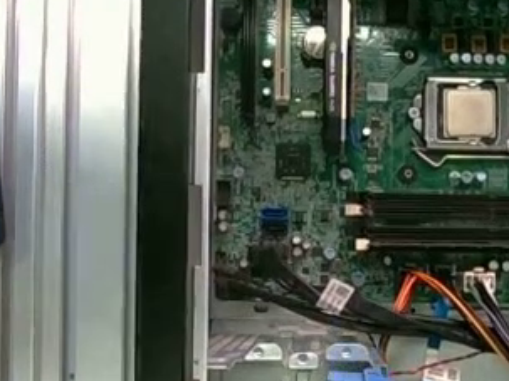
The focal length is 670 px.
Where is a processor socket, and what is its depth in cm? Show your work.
Location: (471, 114)
Edge pixels: (472, 78), (472, 153)
Size in pixels = 153 - 78 = 75 px
Real size ≈ 4.7 cm
Depth = focal length * real size / size in pixels = 670 * 4.7 / 75 = 42.0 cm
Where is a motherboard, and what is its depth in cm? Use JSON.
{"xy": [410, 101], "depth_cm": 41.4}
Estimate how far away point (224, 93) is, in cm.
41.2
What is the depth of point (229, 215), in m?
0.41
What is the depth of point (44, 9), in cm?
42.8
